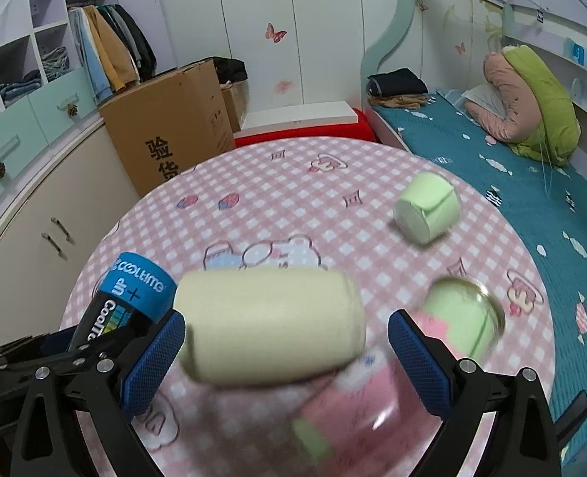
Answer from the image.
how much deeper in the frame is point <357, 162> than point <273, 224> 66 millimetres
what's the real distance point <273, 224> to point <222, 133> 930 millimetres
How far apart are point <192, 108> and point <357, 162> in real space, point to point? 734 millimetres
